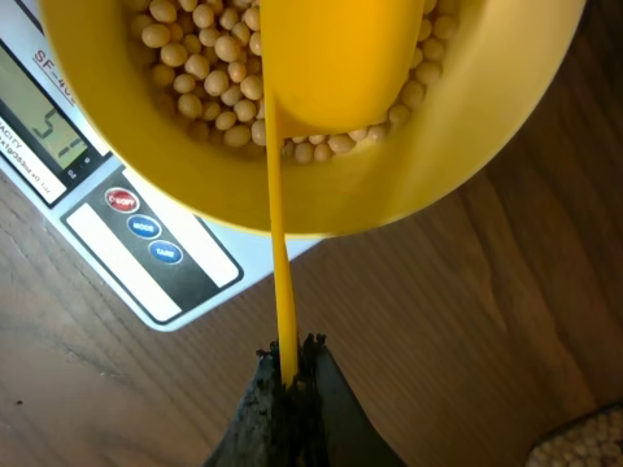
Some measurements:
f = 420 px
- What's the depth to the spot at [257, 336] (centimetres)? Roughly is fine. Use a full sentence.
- The camera is separated from the spot at [257, 336] by 22 centimetres.
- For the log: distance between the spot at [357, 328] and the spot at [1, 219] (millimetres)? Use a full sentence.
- Going straight from the spot at [357, 328] to the spot at [1, 219] covers 184 millimetres.
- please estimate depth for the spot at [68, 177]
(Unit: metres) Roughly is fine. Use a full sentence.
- Measured from the camera, the spot at [68, 177] is 0.17 metres away.
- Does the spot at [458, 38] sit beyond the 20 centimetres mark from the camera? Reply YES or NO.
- NO.
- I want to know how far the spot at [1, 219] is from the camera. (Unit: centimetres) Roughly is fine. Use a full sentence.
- From where the picture was taken, the spot at [1, 219] is about 19 centimetres away.
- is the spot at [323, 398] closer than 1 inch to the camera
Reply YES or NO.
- NO.
